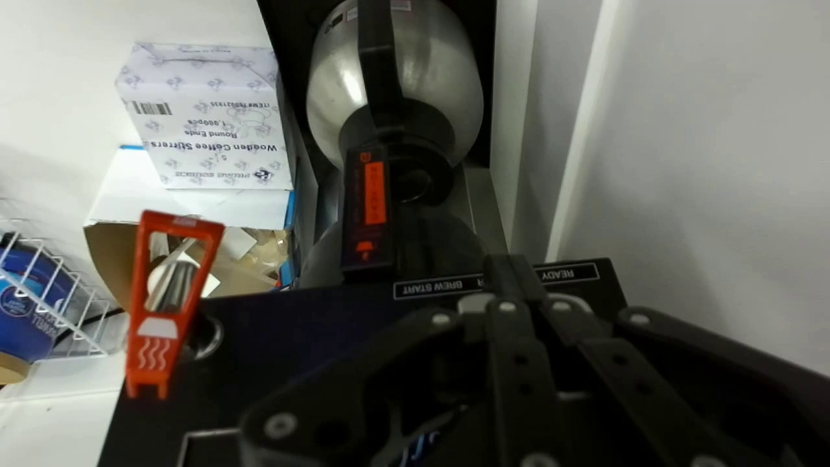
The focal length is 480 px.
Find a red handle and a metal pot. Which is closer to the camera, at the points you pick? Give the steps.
Red handle: at (157, 335), depth: about 15.8 cm
Metal pot: at (433, 49), depth: about 40.4 cm
Comparison: 15.8 < 40.4
Answer: red handle
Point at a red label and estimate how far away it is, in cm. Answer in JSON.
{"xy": [376, 196], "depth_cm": 23.6}
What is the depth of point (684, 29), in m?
0.249
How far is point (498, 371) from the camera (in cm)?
9.4
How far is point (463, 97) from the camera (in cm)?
41.6
